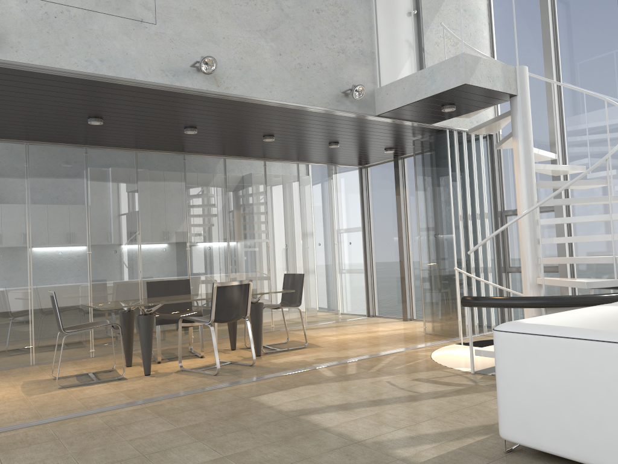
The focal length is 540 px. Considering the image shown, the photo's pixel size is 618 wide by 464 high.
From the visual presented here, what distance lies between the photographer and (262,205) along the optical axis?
328 inches

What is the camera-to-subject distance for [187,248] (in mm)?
7570

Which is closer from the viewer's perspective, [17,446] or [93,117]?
[17,446]

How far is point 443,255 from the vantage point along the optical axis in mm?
6976

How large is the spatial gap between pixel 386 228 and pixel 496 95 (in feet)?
13.2

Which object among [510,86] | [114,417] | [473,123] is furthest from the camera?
[473,123]

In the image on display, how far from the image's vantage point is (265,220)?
8346mm

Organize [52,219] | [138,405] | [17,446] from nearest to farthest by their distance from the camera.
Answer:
[17,446], [138,405], [52,219]

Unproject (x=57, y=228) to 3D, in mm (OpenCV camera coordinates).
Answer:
(-3119, -41, 6640)

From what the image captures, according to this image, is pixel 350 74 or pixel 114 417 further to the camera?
pixel 350 74

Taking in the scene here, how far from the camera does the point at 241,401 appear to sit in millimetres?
4308

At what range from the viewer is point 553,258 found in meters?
5.30

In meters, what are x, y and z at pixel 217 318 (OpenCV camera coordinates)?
(-0.93, 0.88, 5.42)

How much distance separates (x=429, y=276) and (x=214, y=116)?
352 centimetres

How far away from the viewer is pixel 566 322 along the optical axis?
10.2ft

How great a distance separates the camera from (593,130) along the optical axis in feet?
20.9

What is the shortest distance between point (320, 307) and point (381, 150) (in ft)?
9.02

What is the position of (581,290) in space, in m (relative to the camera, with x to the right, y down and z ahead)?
(3.31, 0.72, 6.51)

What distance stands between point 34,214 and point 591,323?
607 cm

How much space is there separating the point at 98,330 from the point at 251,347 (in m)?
2.35

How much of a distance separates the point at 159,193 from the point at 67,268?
155cm

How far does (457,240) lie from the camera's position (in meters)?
6.93

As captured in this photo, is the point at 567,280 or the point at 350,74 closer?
the point at 567,280
